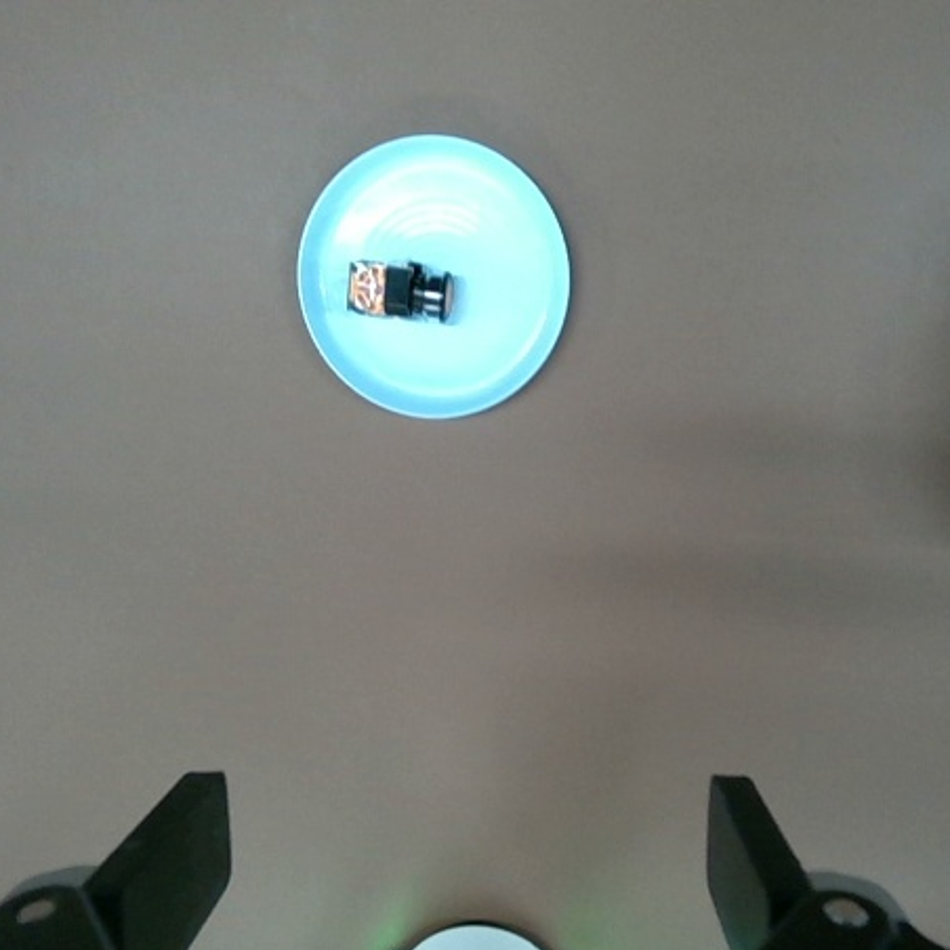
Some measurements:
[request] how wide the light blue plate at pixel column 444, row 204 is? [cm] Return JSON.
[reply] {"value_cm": 18.3}
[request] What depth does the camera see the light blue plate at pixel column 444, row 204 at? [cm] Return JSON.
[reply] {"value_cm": 54.9}
